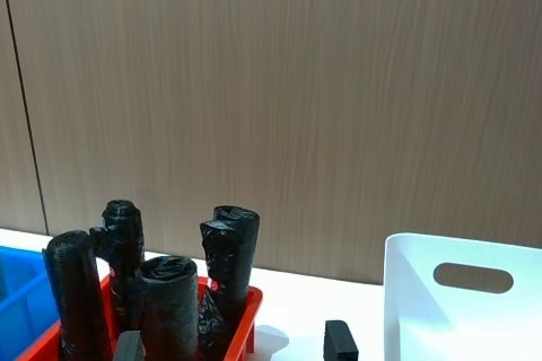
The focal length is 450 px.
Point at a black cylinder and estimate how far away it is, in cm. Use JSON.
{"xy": [84, 351], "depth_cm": 39.3}
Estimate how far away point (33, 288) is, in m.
0.492
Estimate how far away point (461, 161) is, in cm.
52.7
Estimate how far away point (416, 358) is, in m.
0.480
